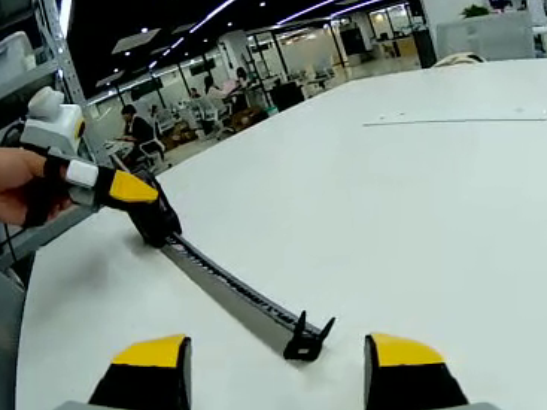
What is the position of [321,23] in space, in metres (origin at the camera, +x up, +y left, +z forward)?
(3.188, -0.832, 4.860)

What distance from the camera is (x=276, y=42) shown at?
4862mm

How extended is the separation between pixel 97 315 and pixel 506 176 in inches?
15.20

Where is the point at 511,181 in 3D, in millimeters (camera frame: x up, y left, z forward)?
(18, -199, 209)

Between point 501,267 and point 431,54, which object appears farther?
point 431,54

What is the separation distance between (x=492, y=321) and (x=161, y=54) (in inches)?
236.56

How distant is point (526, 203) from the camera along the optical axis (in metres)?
0.18

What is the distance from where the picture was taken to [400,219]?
0.23 meters

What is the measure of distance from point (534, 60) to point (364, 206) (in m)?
0.82

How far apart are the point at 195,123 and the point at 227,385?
17.270 ft

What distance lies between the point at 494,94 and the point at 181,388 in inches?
22.72

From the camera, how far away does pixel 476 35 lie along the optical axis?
85.3 centimetres

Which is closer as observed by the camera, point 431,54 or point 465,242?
point 465,242

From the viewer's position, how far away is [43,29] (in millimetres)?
1137

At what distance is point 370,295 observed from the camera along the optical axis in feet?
0.57

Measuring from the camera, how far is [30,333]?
0.25m

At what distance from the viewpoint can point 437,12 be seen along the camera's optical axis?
374.1 centimetres

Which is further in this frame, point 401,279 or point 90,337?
point 90,337

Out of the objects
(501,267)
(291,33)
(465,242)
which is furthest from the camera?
(291,33)

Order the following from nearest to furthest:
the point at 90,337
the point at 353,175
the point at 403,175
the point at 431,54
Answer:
the point at 90,337, the point at 403,175, the point at 353,175, the point at 431,54

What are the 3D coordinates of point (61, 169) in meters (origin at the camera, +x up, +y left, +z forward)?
(0.034, 0.217, 0.270)

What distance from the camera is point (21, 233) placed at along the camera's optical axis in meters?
1.00

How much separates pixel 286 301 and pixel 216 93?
5.05 meters
